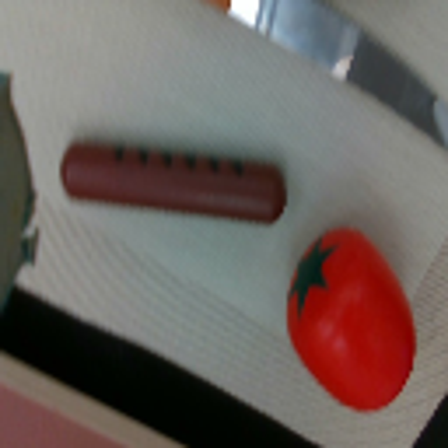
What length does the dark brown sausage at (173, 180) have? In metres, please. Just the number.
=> 0.101
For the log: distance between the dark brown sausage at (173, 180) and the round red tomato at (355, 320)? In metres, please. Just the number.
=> 0.090
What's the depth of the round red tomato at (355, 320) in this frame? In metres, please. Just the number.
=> 0.176
